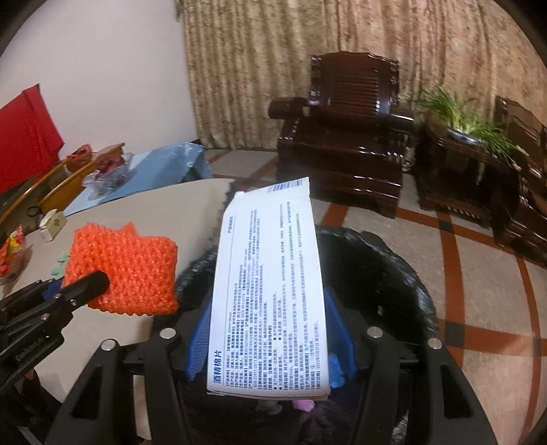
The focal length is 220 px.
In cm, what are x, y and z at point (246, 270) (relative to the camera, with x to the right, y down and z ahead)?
(-1.3, 2.4, 10.5)

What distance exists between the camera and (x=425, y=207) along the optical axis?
1172 millimetres

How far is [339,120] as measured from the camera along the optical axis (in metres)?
1.487

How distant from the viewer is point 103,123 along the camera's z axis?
1350 mm

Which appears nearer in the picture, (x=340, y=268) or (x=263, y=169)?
(x=340, y=268)

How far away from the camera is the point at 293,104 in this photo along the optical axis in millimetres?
1150

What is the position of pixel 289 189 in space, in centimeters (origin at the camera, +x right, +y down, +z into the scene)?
(0.9, -2.0, 13.0)

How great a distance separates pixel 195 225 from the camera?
42.0 centimetres

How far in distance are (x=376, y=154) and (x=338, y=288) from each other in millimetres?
952

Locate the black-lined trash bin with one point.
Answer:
[394,270]

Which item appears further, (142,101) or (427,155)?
(142,101)

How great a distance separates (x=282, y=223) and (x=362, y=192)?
1.164 metres

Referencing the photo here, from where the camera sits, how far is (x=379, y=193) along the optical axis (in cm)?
110.4

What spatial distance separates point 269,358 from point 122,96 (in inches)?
92.65

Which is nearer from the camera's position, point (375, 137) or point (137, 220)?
point (137, 220)

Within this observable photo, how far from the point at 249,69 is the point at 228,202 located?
1922mm

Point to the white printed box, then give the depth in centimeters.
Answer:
(271, 284), 9.8 centimeters

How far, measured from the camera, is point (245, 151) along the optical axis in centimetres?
228.5

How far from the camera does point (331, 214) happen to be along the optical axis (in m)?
1.216
